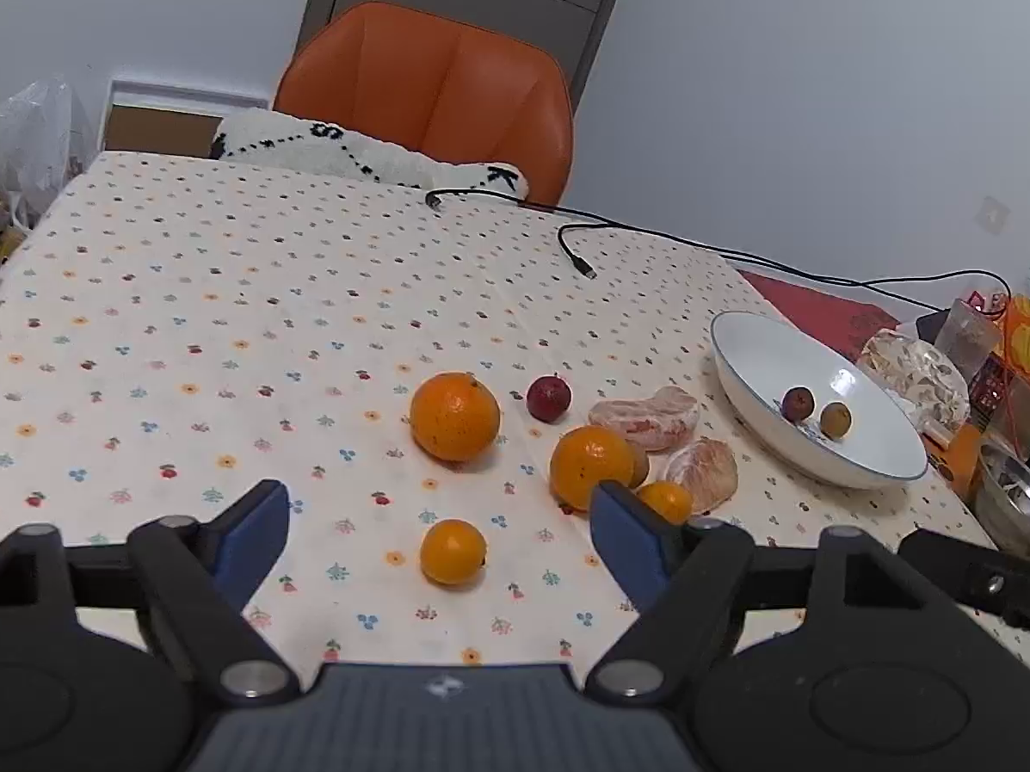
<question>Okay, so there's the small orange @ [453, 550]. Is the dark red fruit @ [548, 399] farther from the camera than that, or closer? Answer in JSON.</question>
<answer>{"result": "farther"}</answer>
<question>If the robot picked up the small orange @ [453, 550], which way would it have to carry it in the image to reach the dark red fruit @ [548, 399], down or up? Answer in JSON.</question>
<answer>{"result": "up"}</answer>
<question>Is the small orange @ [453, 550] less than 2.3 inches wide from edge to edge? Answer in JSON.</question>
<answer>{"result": true}</answer>
